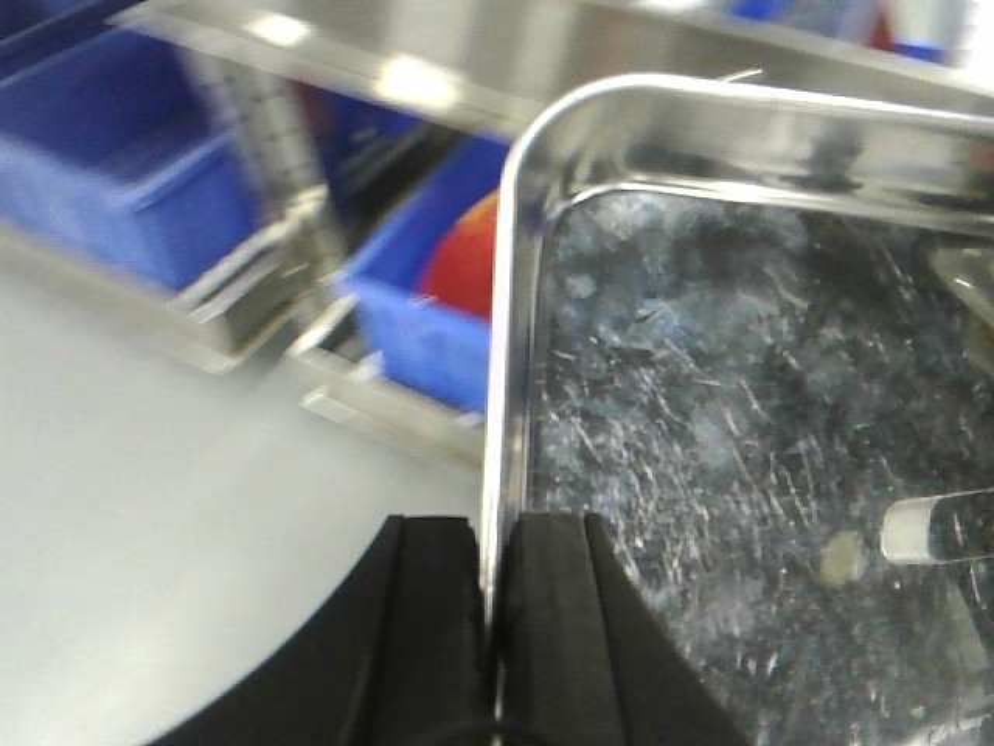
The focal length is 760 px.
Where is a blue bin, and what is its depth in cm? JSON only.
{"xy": [177, 193], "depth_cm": 110.8}
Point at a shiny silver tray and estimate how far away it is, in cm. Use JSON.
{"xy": [743, 348], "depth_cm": 19.2}
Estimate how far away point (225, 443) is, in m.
1.05
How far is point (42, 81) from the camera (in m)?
1.28
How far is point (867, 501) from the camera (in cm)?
18.9
